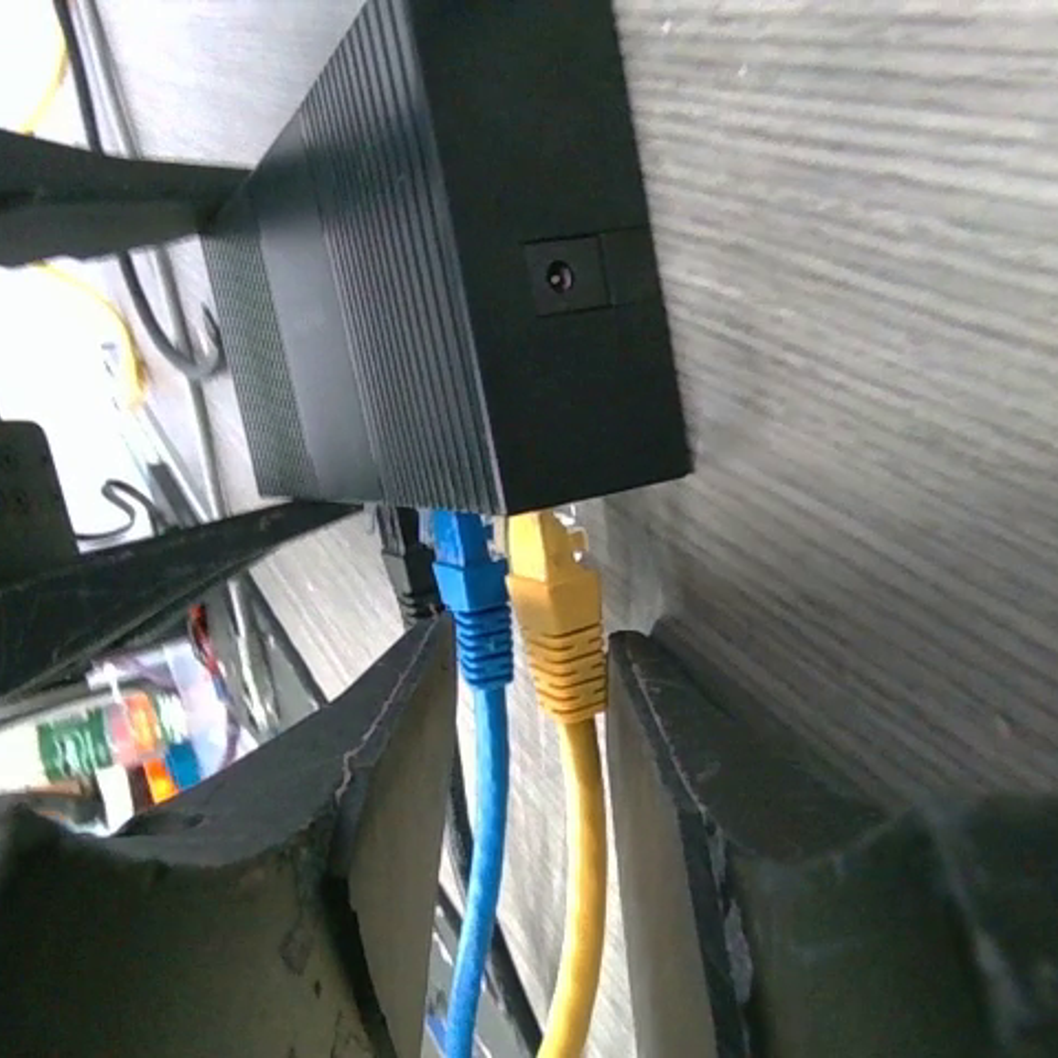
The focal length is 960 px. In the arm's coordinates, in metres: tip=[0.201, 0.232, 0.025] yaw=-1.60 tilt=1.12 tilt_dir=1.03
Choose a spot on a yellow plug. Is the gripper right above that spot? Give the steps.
Yellow plug: pixel (552, 583)
Spot straight below the gripper: (521, 640)
Error right in the picture ≈ 0.009 m
Error up in the picture ≈ 0.013 m
Picture right, in the arm's axes = (cos(yaw), sin(yaw)) = (cos(-1.60), sin(-1.60)) = (-0.029, -1.000)
Picture up, in the arm's axes = (-sin(yaw), cos(yaw)) = (1.000, -0.029)
Move = error right × picture right + error up × picture up = 0.009 × (-0.029, -1.000) + 0.013 × (1.000, -0.029) = (0.013, -0.009) m
New position = tip + move = (0.201, 0.232) + (0.013, -0.009) = (0.214, 0.223) m
Length of the move = √(0.013² + (-0.009)²) = 0.016 m
Lined up (within 0.02 m)? 0.016 < 0.02, so yes
